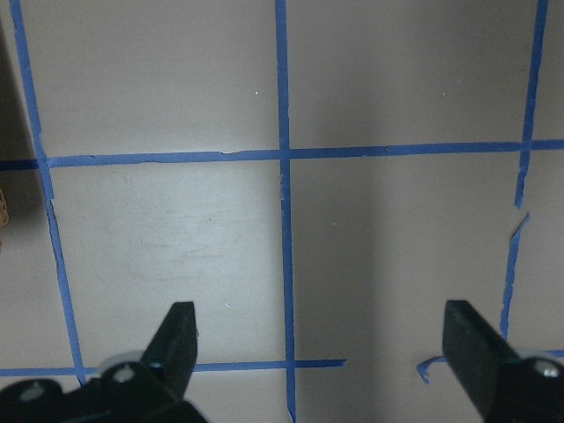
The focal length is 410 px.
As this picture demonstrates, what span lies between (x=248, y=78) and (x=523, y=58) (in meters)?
0.263

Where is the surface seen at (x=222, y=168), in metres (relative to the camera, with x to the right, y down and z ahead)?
(-0.067, -0.042, 0.415)

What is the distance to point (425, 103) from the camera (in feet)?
1.315

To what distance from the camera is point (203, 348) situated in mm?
466

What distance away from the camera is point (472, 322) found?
124 mm

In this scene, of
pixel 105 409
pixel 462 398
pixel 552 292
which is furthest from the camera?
pixel 462 398

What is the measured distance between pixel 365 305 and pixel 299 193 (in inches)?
5.76

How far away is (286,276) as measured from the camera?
44.5 centimetres

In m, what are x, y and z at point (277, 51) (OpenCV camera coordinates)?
(-0.011, -0.149, 0.387)

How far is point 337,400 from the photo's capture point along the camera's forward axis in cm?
48.6

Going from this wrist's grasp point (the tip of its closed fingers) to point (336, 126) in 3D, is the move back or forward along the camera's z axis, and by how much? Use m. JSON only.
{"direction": "forward", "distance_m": 0.246}

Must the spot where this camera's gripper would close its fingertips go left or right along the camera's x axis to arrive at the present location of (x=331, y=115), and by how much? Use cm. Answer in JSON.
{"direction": "right", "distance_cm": 3.0}

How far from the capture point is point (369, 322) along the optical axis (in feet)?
1.510

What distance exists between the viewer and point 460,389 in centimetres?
48.3

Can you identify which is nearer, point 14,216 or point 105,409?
point 105,409

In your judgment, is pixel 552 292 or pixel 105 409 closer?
pixel 105 409

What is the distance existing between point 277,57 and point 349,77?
2.80 inches

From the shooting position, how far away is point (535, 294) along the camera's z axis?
454mm

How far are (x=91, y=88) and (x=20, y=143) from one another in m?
0.092

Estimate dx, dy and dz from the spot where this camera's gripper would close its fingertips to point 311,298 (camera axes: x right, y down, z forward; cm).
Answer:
(1.3, 5.8, 29.3)

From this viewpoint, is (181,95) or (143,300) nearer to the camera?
(181,95)

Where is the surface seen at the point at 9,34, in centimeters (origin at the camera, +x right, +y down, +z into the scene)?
(-25.9, -16.2, 37.9)

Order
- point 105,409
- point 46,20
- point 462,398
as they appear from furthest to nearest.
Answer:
point 462,398, point 46,20, point 105,409

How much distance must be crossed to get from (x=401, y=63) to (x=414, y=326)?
28.1 centimetres

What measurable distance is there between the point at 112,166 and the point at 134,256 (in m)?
0.096

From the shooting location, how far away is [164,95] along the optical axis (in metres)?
0.396

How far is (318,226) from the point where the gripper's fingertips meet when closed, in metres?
0.274
